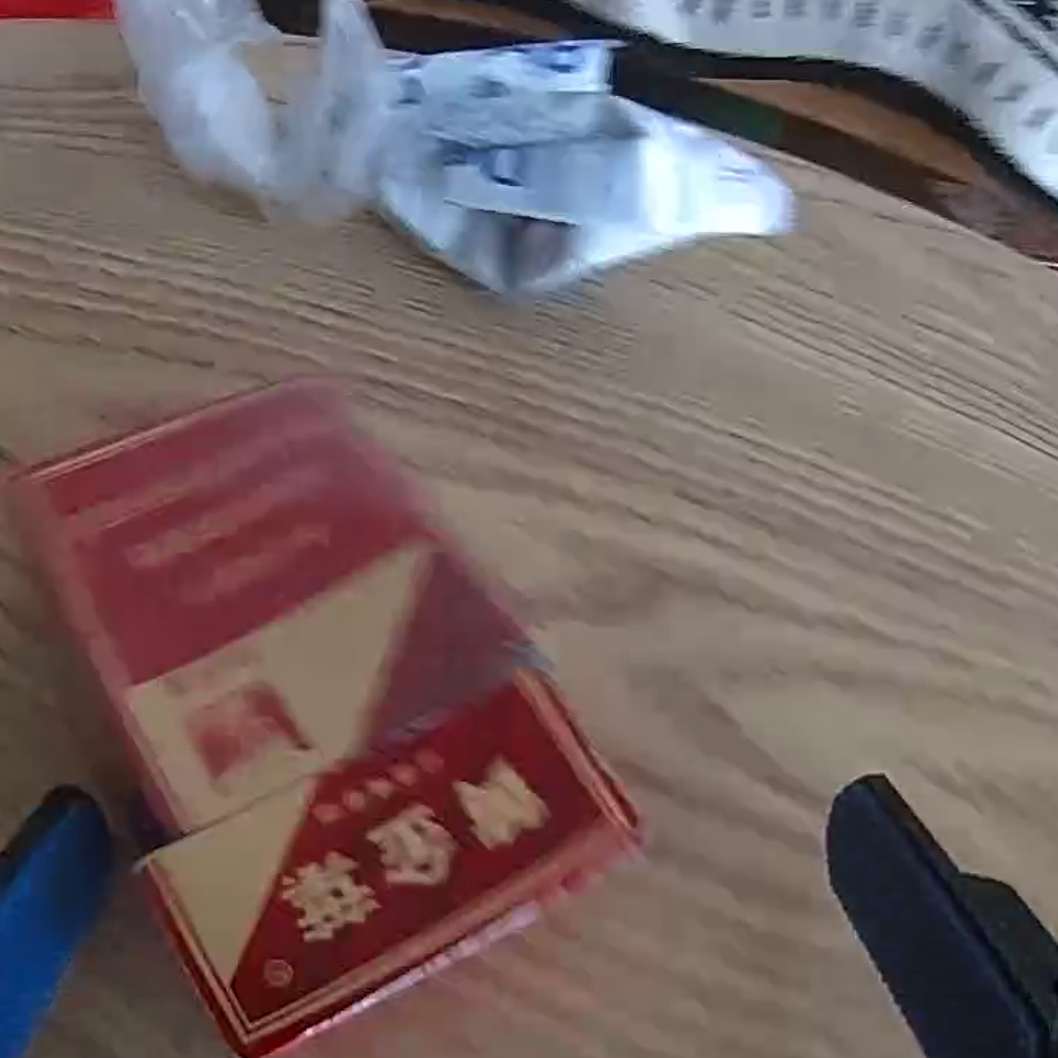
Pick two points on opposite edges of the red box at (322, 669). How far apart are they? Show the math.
Real size ≈ 5.0 cm
Endpoints: (136, 767), (484, 586)
Apparent size = √((484 - 136)² + (767 - 586)²) = 392 px
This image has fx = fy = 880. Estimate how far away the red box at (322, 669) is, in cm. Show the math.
Distance = focal length · real size / apparent size = 880 · 5.0 / 392 = 11.2 cm
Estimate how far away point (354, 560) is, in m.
0.12
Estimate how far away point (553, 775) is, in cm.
10.1
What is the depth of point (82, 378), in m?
0.17
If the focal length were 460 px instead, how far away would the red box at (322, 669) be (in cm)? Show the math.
Distance = focal length · real size / apparent size = 460 · 5.0 / 392 = 5.9 cm
